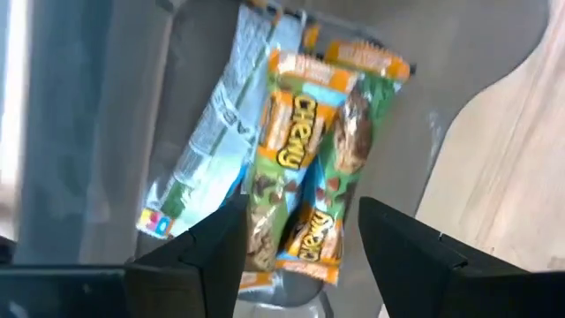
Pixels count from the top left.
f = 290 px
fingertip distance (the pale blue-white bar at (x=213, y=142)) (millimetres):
69
